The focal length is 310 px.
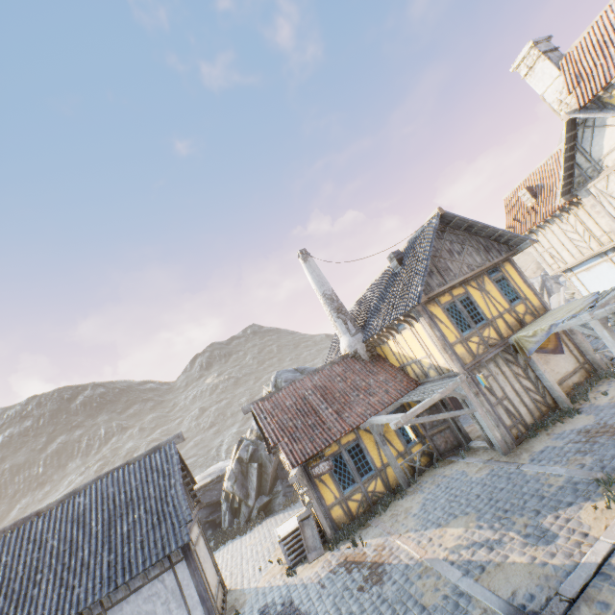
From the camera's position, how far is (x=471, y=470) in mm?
10773

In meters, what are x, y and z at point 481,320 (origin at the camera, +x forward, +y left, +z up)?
(12.29, -6.97, -0.52)

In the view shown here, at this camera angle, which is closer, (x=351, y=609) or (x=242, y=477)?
(x=351, y=609)

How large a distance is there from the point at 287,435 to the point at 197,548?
4.75 meters

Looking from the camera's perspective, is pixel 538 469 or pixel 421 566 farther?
pixel 538 469

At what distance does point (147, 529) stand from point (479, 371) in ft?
40.9

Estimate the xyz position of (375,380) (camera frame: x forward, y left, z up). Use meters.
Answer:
(14.44, -3.18, -3.41)

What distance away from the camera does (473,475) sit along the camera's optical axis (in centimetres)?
1041

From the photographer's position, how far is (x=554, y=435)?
10.0m

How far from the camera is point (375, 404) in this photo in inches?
519

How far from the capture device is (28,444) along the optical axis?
77.6m

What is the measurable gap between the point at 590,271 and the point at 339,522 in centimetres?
1883

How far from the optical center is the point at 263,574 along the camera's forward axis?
1166 centimetres

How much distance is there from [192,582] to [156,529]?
2.01m

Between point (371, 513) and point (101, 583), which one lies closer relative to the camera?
point (101, 583)

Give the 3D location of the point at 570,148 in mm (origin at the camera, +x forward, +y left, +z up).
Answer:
(14258, -12186, 7374)

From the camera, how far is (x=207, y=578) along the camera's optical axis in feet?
33.2

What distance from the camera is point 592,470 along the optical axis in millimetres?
7707

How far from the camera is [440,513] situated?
368 inches

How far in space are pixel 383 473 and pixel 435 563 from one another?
4.83 m

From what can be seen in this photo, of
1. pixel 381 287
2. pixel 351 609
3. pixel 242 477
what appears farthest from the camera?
pixel 242 477

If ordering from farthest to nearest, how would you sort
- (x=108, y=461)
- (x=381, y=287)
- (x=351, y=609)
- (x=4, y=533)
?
(x=108, y=461) > (x=381, y=287) > (x=4, y=533) > (x=351, y=609)

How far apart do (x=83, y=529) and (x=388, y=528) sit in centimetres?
996
